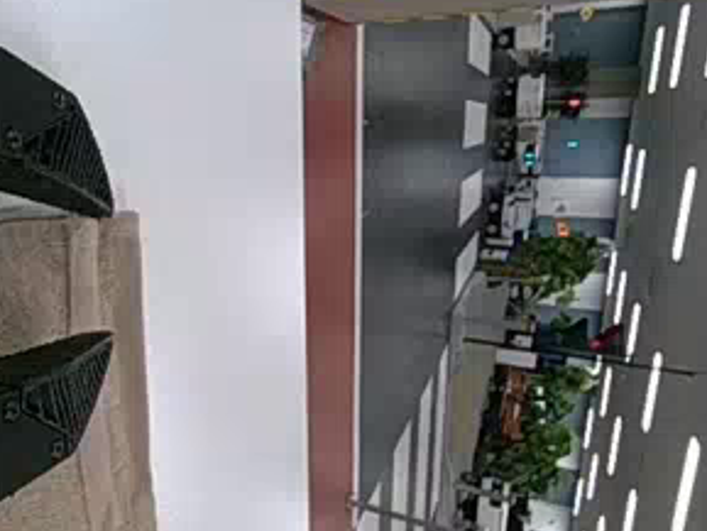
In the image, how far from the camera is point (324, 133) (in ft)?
8.354

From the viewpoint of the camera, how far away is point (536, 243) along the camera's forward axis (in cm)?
945.4

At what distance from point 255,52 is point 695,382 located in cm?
732.0

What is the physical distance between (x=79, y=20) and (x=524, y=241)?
32.044ft

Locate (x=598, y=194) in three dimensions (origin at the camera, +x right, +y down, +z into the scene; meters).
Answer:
(6.158, -1.804, 14.202)

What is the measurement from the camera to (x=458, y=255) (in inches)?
270.50

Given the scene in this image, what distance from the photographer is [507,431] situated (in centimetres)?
1107.7

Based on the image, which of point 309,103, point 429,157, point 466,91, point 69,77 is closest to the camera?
point 69,77

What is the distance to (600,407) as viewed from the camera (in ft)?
41.951

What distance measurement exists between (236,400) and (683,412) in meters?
7.674

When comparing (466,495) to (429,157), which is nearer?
(429,157)

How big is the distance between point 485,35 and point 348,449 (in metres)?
6.018

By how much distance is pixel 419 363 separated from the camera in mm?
5190

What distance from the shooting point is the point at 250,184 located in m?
0.336

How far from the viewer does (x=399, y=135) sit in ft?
12.459

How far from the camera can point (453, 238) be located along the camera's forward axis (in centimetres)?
635.1

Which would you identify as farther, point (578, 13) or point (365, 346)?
point (578, 13)

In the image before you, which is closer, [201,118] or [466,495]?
[201,118]

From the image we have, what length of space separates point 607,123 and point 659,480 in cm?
926.4

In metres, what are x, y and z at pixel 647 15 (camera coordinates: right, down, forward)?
(6.432, -5.527, 12.481)

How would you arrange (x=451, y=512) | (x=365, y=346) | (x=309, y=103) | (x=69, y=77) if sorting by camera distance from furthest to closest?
1. (x=451, y=512)
2. (x=365, y=346)
3. (x=309, y=103)
4. (x=69, y=77)

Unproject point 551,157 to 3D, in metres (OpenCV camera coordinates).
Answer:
(5.064, -2.788, 14.348)

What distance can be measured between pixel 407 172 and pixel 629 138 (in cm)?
1142.0
